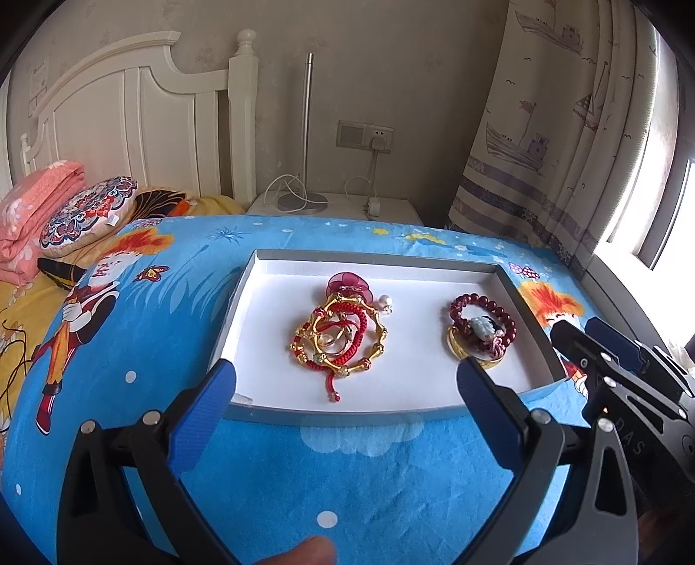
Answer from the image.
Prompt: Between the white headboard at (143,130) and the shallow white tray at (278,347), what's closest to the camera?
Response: The shallow white tray, by the look of it.

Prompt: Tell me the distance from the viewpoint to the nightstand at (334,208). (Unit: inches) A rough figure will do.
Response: I'd say 30 in.

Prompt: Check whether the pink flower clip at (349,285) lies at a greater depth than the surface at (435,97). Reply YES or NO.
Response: NO

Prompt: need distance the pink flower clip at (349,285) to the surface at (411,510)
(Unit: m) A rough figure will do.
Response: They're about 0.20 m apart.

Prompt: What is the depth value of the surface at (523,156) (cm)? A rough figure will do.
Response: 47 cm or so.

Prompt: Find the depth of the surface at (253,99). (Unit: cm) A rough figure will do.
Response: The depth is 64 cm.

